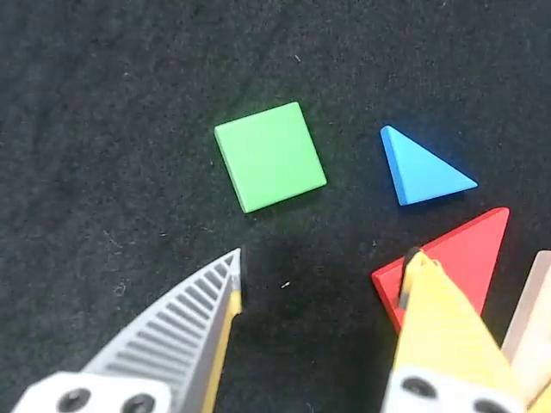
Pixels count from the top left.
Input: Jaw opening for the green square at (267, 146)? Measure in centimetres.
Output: It measures about 3.5 centimeters.
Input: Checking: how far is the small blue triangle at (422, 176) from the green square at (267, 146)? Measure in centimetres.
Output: Looks like 6.6 centimeters.
